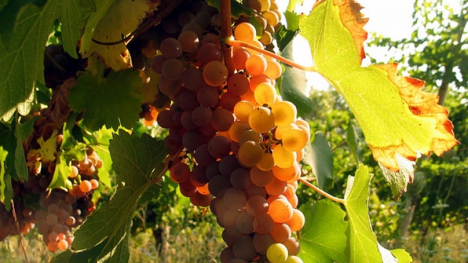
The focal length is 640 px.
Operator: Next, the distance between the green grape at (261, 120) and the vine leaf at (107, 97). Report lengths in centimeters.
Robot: 18.0 centimeters.
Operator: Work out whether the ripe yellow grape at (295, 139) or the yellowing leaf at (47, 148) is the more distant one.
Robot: The yellowing leaf.
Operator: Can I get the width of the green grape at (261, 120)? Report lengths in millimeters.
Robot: 15 millimeters.
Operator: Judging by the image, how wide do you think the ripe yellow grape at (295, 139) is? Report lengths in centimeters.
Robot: 1.6 centimeters.
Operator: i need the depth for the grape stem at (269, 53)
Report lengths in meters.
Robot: 0.394 meters.
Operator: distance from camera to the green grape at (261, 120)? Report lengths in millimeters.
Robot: 369 millimeters.
